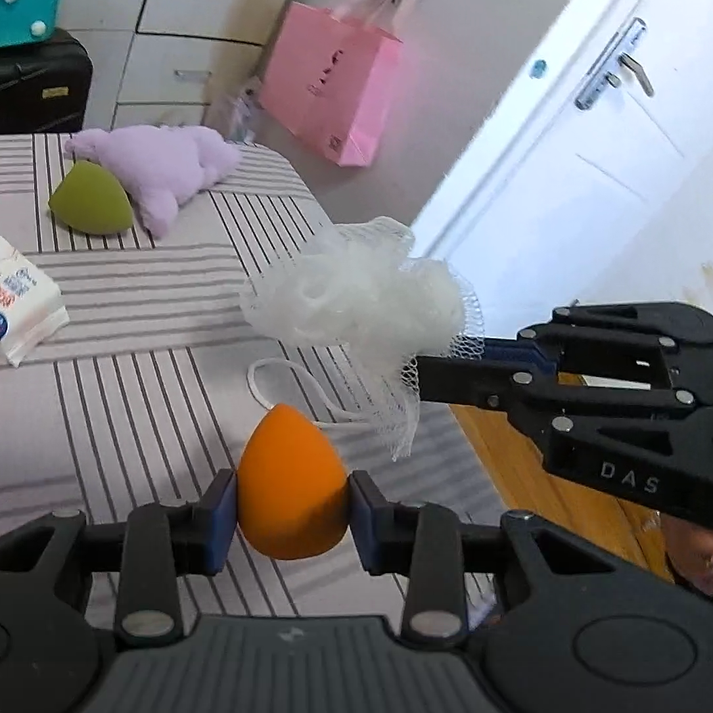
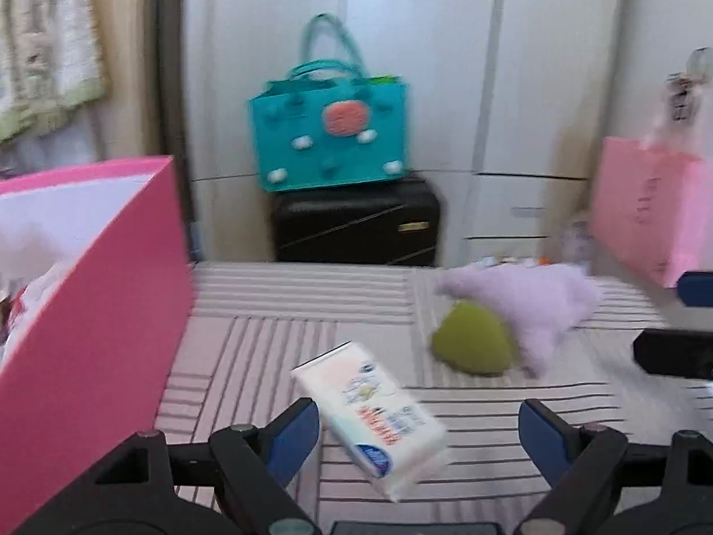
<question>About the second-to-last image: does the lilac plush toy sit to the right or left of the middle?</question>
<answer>left</answer>
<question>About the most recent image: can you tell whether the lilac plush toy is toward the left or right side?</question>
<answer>right</answer>
